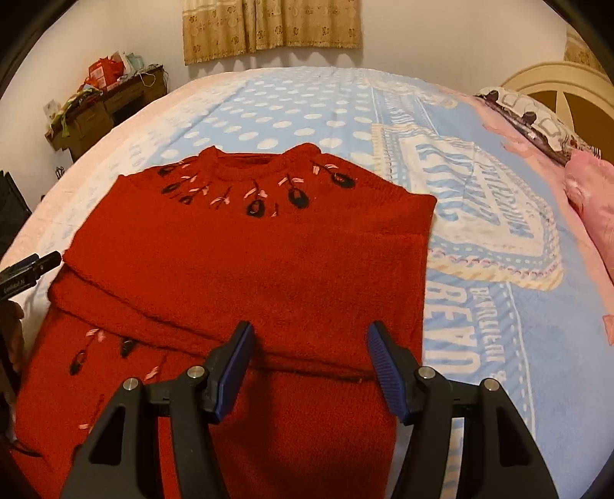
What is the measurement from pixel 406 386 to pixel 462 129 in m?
0.55

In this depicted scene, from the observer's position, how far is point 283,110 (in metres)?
0.39

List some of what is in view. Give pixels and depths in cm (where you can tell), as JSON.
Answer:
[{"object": "headboard", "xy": [552, 85]}, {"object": "red knitted sweater", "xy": [245, 268], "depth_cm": 15.7}]

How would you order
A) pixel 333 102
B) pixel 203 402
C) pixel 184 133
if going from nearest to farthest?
pixel 203 402
pixel 184 133
pixel 333 102

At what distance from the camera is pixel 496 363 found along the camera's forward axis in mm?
117

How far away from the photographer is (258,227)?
0.18 m

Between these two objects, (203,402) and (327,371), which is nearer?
(203,402)

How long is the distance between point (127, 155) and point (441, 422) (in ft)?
1.97

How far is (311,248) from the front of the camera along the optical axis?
0.543ft

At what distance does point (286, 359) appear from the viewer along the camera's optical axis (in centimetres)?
12.2

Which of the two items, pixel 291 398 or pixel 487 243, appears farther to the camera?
pixel 487 243

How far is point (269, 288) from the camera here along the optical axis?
147 mm

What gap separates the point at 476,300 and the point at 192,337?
21.3 centimetres

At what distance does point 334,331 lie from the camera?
129mm

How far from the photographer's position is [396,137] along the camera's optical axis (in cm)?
31.4

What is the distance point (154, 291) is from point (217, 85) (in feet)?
2.92

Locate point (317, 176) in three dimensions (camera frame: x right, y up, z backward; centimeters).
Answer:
(0.9, 9.2, -23.6)

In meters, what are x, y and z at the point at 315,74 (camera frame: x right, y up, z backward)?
(0.024, 0.719, -0.678)
